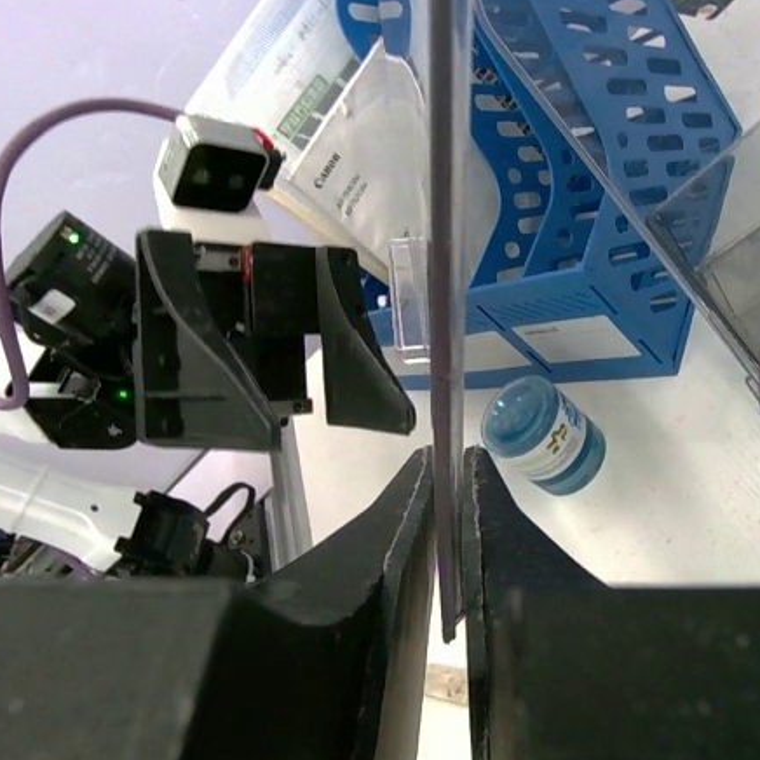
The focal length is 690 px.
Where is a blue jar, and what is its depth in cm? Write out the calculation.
Location: (536, 429)
Opposite edges: (497, 396), (590, 481)
Size in pixels = sqrt((590 - 497)^2 + (481 - 396)^2) = 126 px
True size: about 9.2 cm
Depth = focal length * true size / size in pixels = 690 * 9.2 / 126 = 50.4 cm
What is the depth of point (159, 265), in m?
0.29
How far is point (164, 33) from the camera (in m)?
0.70
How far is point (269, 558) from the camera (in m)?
0.72
